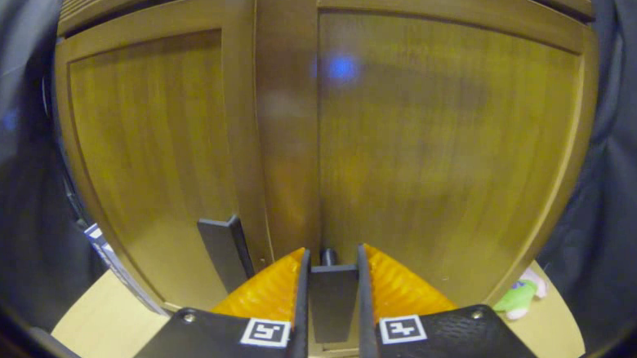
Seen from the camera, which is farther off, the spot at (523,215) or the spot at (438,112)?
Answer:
the spot at (523,215)
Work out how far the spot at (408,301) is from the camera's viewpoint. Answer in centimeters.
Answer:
about 8.9 cm
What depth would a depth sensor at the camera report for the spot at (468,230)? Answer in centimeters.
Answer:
about 20.0 cm
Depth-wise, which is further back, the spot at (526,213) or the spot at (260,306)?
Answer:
the spot at (526,213)
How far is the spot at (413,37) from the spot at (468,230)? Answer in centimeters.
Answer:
about 18.3 cm
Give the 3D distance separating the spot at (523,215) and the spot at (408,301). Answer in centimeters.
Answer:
about 19.7 cm
